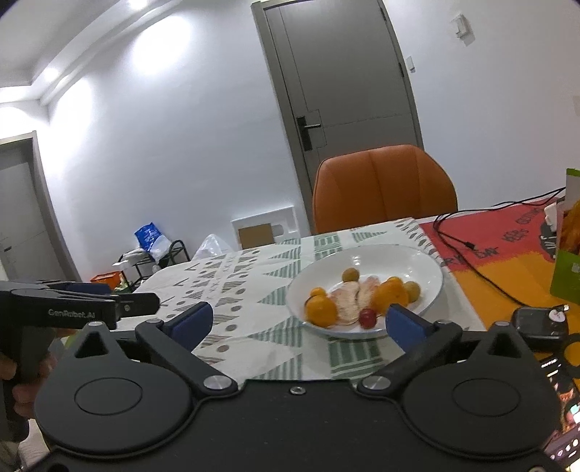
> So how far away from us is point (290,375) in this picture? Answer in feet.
0.9 ft
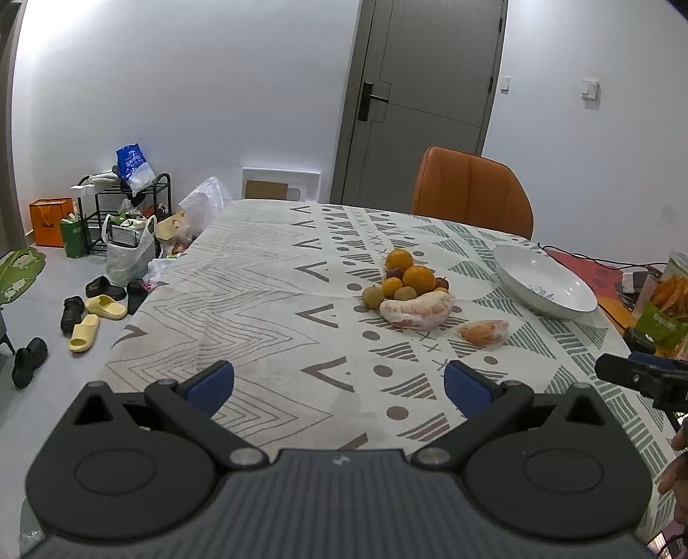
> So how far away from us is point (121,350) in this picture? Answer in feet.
0.8 ft
